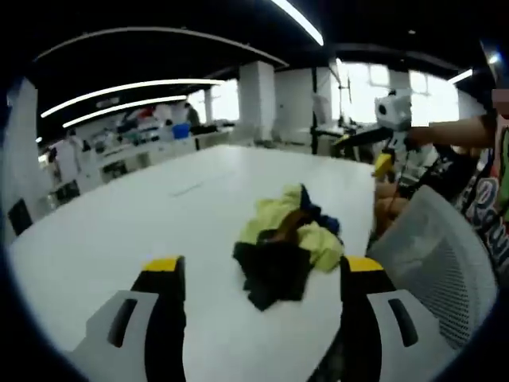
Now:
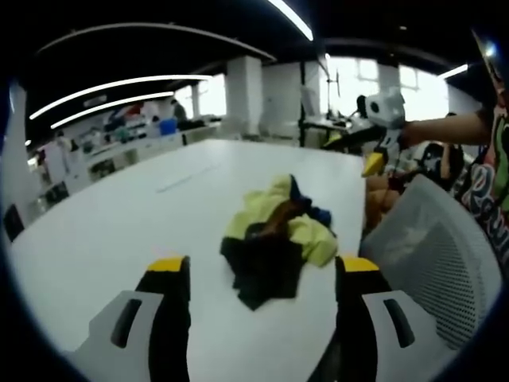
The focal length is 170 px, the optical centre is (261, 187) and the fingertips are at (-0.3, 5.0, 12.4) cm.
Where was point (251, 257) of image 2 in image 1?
[262, 261]
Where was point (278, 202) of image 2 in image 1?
[289, 210]
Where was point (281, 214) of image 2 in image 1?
[291, 222]
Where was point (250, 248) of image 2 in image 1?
[261, 253]
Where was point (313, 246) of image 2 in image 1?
[321, 253]
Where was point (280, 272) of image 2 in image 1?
[288, 276]
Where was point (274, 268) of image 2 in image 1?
[283, 272]
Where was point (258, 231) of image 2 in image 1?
[270, 237]
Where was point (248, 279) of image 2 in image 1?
[258, 282]
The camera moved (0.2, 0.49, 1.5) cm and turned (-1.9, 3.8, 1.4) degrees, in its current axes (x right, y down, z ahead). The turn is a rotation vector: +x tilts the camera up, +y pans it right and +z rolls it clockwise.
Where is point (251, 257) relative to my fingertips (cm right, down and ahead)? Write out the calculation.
In image 1: (262, 261)
Lens distortion: small
With the camera's turn undone = (262, 261) rotated by (1.9, -3.8, -1.4) degrees = (252, 255)
Shift in y = 255 - 257 = -2 px, too small to triangulate
Depth by eye ≈ 21.9 cm
Right of the camera ≈ -1.3 cm
Down from the camera ≈ 9.6 cm
From the fingertips = (right, down, depth) - fingertips = (-1.3, 9.6, 21.9) - (-0.3, 5.0, 12.4) = (-1.0, 4.6, 9.5) cm
Would closing now pinch that exact spot? no
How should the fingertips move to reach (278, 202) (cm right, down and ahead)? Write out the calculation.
In image 1: (289, 210)
Lens distortion: small
With the camera's turn undone = (289, 210) rotated by (1.9, -3.8, -1.4) degrees = (278, 204)
Shift in y = 204 - 202 = 2 px, too small to triangulate
Depth by eye ≈ 27.6 cm
Right of the camera ≈ 2.9 cm
Down from the camera ≈ 2.5 cm
From the fingertips = (right, down, depth) - fingertips = (2.9, 2.5, 27.6) - (-0.3, 5.0, 12.4) = (3.2, -2.5, 15.2) cm
Would closing now pinch that exact spot? no
